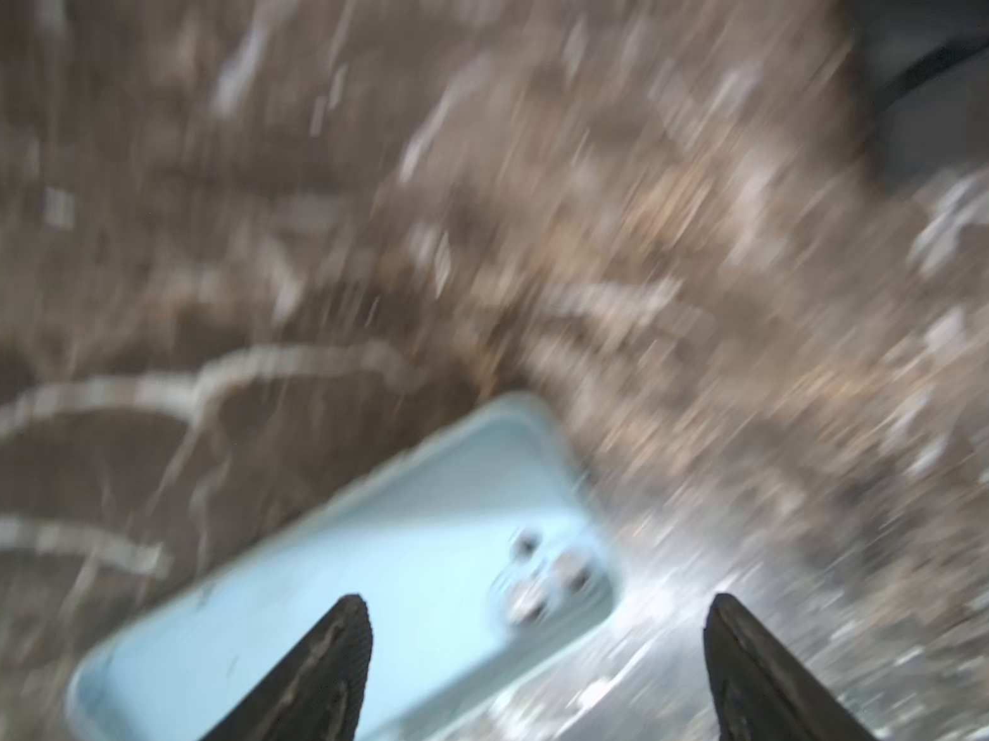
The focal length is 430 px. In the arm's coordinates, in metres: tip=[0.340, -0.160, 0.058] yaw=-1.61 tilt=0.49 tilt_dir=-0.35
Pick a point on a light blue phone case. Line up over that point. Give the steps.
Light blue phone case: at (462, 526)
Where the gripper would land: (507, 542)
Offset right in the image ≈ -0.015 m
Offset up in the image ≈ 0.005 m
Image right, in the arm's axes = (cos(yaw), sin(yaw)) = (cos(-1.61), sin(-1.61)) = (-0.039, -0.999)
Image up, in the arm's axes = (-sin(yaw), cos(yaw)) = (0.999, -0.039)
Move = offset right * image right + offset up * image up = -0.015 * (-0.039, -0.999) + 0.005 * (0.999, -0.039) = (0.006, 0.015) m
Goal = tip + move = (0.340, -0.160) + (0.006, 0.015) = (0.346, -0.145) m
Distance to move = sqrt(0.006^2 + 0.015^2) = 0.016 m
Lined up already (within 0.02 m)? 0.016 < 0.02, so yes
